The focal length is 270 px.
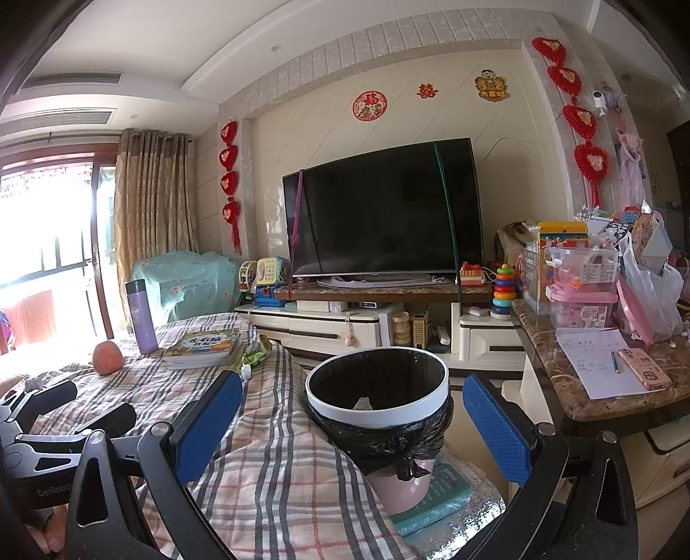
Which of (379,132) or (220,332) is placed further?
(379,132)

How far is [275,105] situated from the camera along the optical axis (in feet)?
5.371

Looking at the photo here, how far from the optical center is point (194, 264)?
5.713 feet

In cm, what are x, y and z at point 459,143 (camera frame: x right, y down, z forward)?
(54.5, -76.2, 109.4)

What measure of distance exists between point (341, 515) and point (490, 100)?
1839mm

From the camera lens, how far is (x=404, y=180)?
4.125 feet

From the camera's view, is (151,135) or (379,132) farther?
(151,135)

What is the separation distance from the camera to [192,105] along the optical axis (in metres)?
1.553

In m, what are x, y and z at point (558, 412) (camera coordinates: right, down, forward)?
(0.319, 0.181, 0.284)

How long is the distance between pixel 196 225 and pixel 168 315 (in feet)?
3.967

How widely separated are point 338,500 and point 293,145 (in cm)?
202.8

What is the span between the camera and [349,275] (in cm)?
154.8

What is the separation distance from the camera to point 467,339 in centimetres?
110.3

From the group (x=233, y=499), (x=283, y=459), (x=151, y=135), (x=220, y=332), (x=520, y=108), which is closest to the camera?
(x=233, y=499)

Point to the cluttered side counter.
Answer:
(575,403)

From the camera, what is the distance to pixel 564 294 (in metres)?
0.473

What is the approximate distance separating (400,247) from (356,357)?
1017 mm

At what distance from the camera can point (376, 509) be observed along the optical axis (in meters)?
0.173
